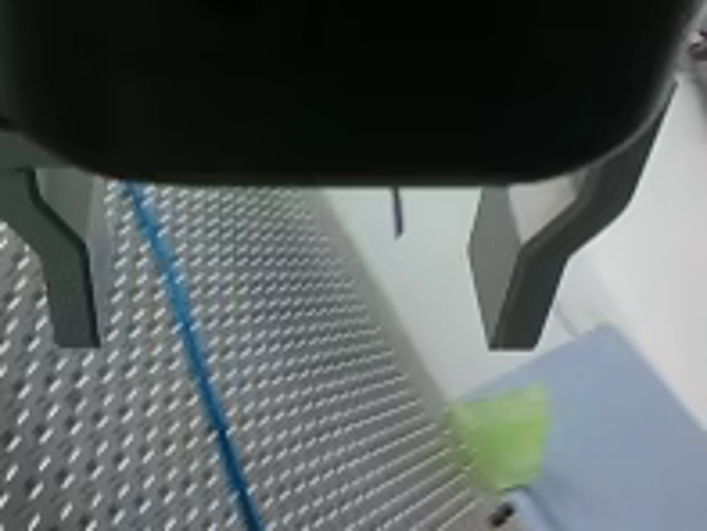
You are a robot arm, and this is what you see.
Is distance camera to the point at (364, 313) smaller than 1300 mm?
yes
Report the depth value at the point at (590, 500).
Around 974 mm.
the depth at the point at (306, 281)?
It's 750 mm away.
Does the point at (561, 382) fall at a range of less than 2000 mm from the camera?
yes
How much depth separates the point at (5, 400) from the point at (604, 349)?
822 mm, approximately.
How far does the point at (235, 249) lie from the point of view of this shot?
The depth is 676 mm.
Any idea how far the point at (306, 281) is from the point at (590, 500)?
Straight line: 376 mm.
